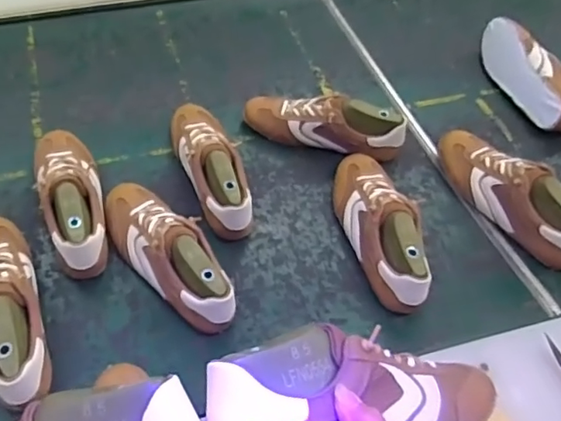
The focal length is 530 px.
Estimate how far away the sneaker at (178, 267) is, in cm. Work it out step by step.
Edge pixels: (108, 192), (233, 318)
Real size across the line of sight ≈ 23.8 cm
Size in pixels = √((233 − 108)² + (318 − 192)²) = 177 px
Depth = focal length × real size ÷ size in pixels = 530 × 23.8 ÷ 177 = 71.3 cm
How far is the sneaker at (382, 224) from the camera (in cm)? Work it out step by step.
Edge pixels: (347, 155), (420, 305)
Real size across the line of sight ≈ 23.8 cm
Size in pixels = √((420 − 347)² + (305 − 155)²) = 167 px
Depth = focal length × real size ÷ size in pixels = 530 × 23.8 ÷ 167 = 75.5 cm
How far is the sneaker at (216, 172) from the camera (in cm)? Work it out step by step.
Edge pixels: (183, 104), (246, 237)
Real size across the line of sight ≈ 22.9 cm
Size in pixels = √((246 − 183)² + (237 − 104)²) = 147 px
Depth = focal length × real size ÷ size in pixels = 530 × 22.9 ÷ 147 = 82.6 cm
